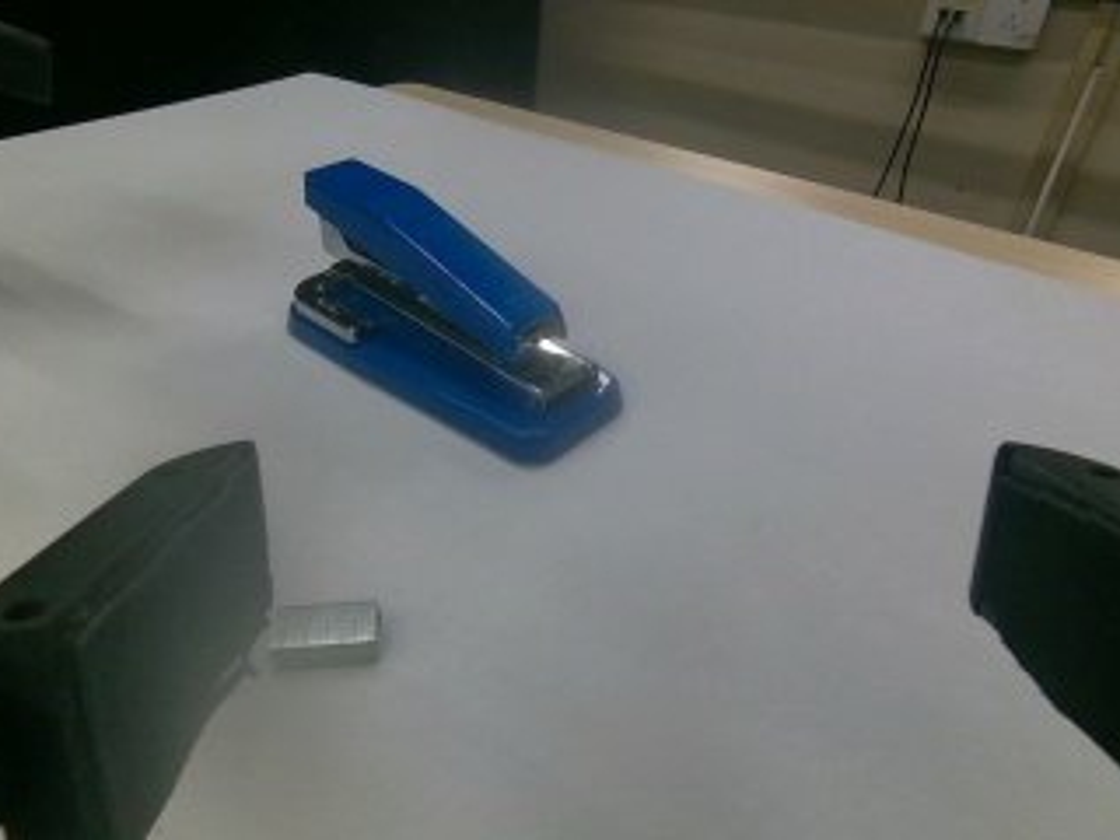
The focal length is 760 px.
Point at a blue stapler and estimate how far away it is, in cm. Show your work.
Location: (421, 313)
Endpoints: (400, 396), (488, 249)
Size in pixels = √((488 − 400)² + (396 − 249)²) = 171 px
Actual size ≈ 5.7 cm
Depth = focal length × actual size ÷ size in pixels = 760 × 5.7 ÷ 171 = 25.3 cm
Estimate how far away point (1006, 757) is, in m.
0.161
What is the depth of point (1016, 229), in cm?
132.8
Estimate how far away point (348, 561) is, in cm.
20.2
